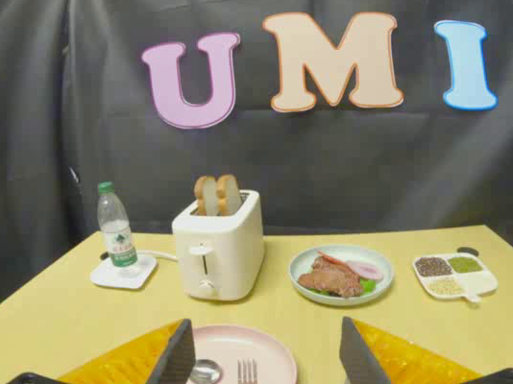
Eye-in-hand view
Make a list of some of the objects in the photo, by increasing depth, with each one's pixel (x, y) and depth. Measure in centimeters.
white divided sauce dish: [474, 285]; 49.3 cm
white toaster: [219, 257]; 49.6 cm
bowl of food: [337, 276]; 53.8 cm
green plastic bottle: [113, 222]; 56.8 cm
bread slice: [206, 191]; 57.1 cm
bread slice: [229, 196]; 57.9 cm
white divided sauce dish: [302, 263]; 63.4 cm
colorful letter: [469, 89]; 71.1 cm
colorful letter: [365, 46]; 72.7 cm
colorful letter: [161, 60]; 79.7 cm

